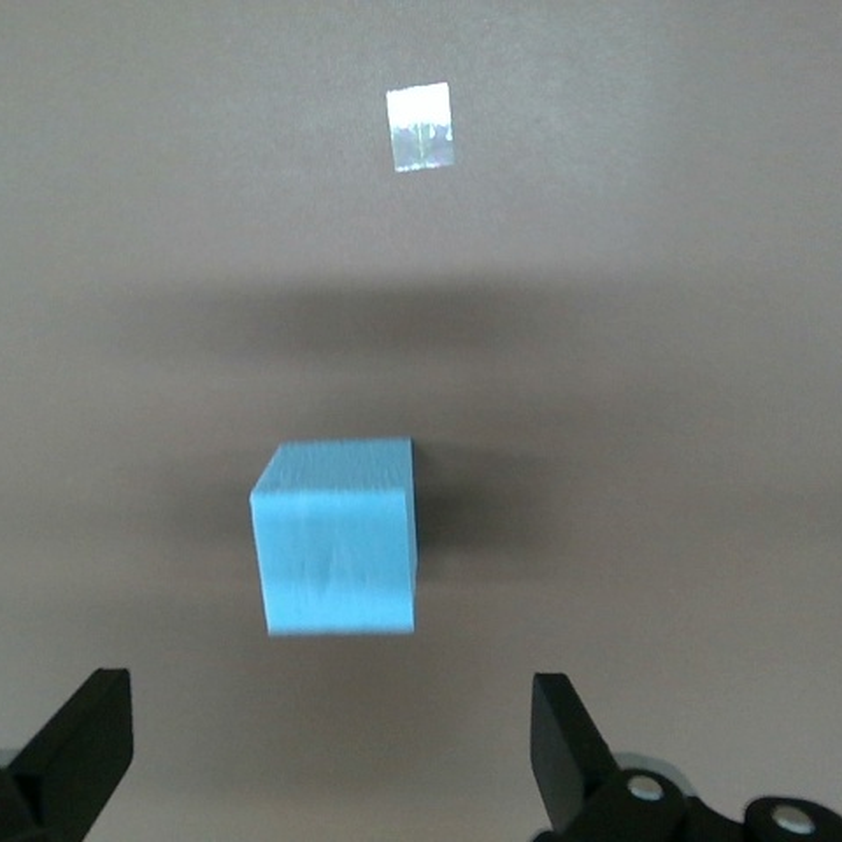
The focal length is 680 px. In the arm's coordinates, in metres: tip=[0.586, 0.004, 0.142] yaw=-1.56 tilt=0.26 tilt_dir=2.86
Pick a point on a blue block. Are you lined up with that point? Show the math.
Blue block: pixel (334, 537)
Where the gripper would land: (369, 504)
Gap right in the image ≈ -0.014 m
Gap up in the image ≈ -0.014 m
Image right, in the arm's axes = (cos(yaw), sin(yaw)) = (cos(-1.56), sin(-1.56)) = (0.011, -1.000)
Image up, in the arm's axes = (-sin(yaw), cos(yaw)) = (1.000, 0.011)
Move = gap right × image right + gap up × image up = -0.014 × (0.011, -1.000) + (-0.014) × (1.000, 0.011) = (-0.014, 0.014) m
New position = tip + move = (0.586, 0.004) + (-0.014, 0.014) = (0.572, 0.018) m
Length of the move = √((-0.014)² + 0.014²) = 0.01980 m
Lined up (within 0.02 m)? 0.01980 < 0.02, so yes
